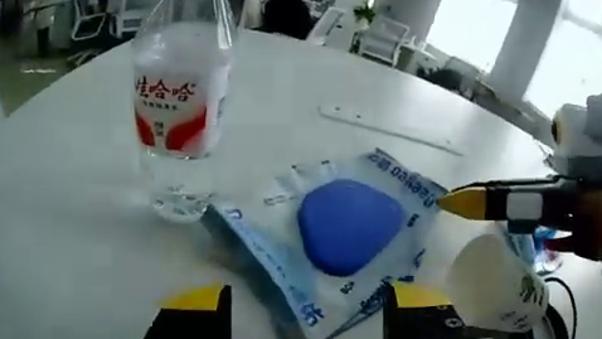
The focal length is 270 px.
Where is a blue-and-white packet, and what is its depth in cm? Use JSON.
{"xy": [314, 304], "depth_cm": 14.5}
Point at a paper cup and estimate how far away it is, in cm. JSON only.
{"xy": [484, 269], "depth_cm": 20.8}
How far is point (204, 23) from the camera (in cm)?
10.6
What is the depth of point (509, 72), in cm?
207.2
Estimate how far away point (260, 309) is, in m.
0.14
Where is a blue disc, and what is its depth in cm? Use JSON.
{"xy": [350, 221], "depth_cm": 20.4}
